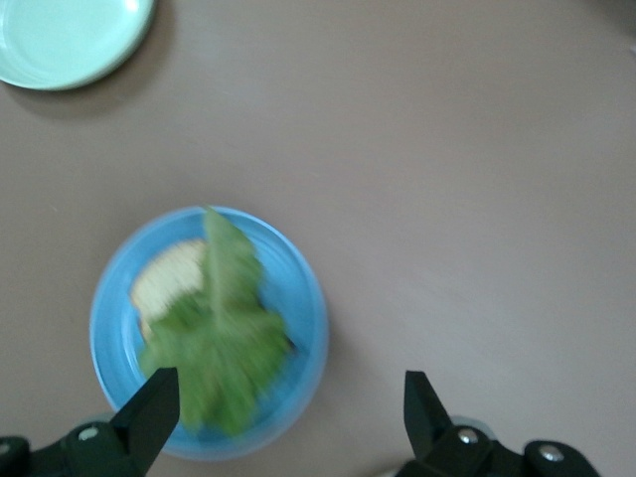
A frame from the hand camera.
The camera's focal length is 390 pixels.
Input: How far must you still advance to be level with the leaf seen at 217,337? In mm, please. Leave out the unit.
Output: 134
Input: Left or right: which way must the jaws travel to line up with the leaf seen at 217,337?
Output: left
